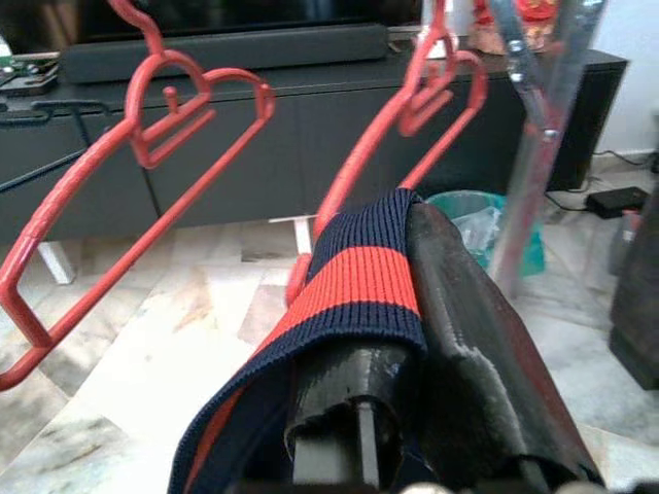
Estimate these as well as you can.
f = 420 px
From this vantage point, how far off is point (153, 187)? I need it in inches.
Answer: 38.0
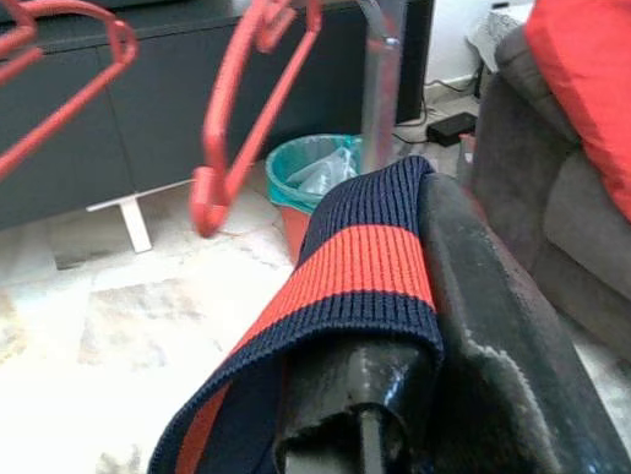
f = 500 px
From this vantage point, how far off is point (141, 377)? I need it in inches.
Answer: 36.7
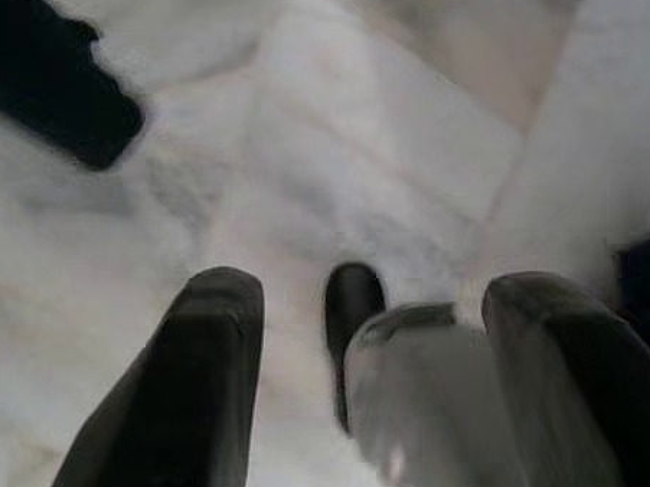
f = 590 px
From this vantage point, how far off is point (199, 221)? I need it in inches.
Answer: 24.9
